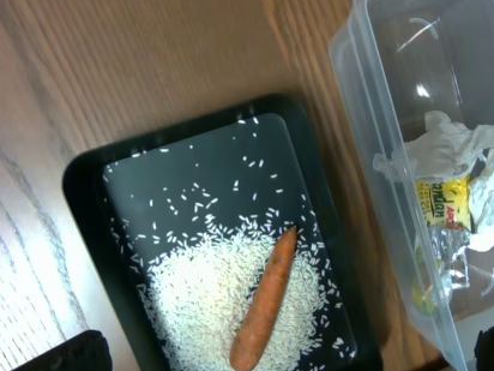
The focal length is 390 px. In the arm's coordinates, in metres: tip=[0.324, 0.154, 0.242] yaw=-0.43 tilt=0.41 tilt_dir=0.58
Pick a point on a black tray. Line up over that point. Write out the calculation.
Black tray: at (113, 181)
Where the gripper would land: (223, 218)
Offset right in the image ~ -0.089 m
Offset up in the image ~ 0.031 m
Image right, in the arm's axes = (cos(yaw), sin(yaw)) = (cos(-0.43), sin(-0.43)) = (0.909, -0.417)
Image up, in the arm's axes = (-sin(yaw), cos(yaw)) = (0.417, 0.909)
Move = offset right * image right + offset up * image up = -0.089 * (0.909, -0.417) + 0.031 * (0.417, 0.909) = (-0.068, 0.065) m
Goal = tip + move = (0.324, 0.154) + (-0.068, 0.065) = (0.256, 0.219) m
Distance to move = sqrt((-0.068)**2 + 0.065**2) = 0.094 m
Lined up before moving (within 0.02 m)? 0.094 >= 0.02, so no
